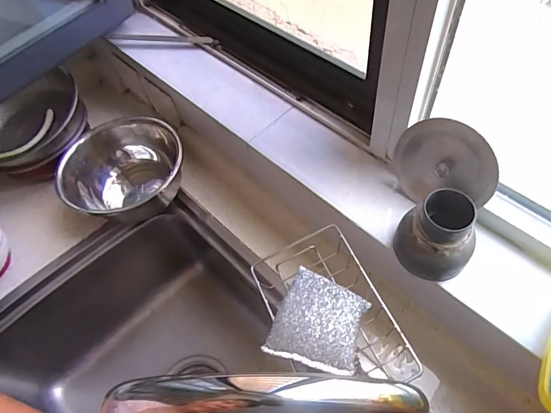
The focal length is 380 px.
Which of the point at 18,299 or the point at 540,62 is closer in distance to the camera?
the point at 540,62

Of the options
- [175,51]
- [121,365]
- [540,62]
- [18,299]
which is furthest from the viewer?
[121,365]

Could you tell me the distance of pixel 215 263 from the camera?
31.42 inches

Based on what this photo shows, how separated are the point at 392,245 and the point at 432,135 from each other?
0.429 feet

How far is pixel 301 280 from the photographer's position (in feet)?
1.342

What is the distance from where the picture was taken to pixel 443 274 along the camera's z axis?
38.5 cm

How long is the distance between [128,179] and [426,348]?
57.3cm

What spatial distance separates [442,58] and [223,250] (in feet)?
1.428

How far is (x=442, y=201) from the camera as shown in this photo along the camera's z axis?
379 mm

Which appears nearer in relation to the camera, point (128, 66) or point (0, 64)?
point (0, 64)

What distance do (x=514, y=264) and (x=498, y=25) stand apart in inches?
9.72

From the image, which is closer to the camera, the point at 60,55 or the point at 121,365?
the point at 60,55

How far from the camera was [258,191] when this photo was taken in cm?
62.4

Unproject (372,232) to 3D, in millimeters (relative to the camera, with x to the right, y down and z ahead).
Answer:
(117, 31, 440)

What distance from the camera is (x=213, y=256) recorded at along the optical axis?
80.1 cm

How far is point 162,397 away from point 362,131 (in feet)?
1.407

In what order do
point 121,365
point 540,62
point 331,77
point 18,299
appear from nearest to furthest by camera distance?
point 540,62, point 331,77, point 18,299, point 121,365

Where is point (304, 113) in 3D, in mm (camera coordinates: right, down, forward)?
(44, -140, 561)

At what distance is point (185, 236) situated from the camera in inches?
31.09

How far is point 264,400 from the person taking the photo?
0.164 metres

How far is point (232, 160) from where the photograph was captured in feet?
2.094

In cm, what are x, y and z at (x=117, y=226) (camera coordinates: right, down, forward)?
(-26.3, 3.4, 65.7)

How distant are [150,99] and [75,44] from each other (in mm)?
150
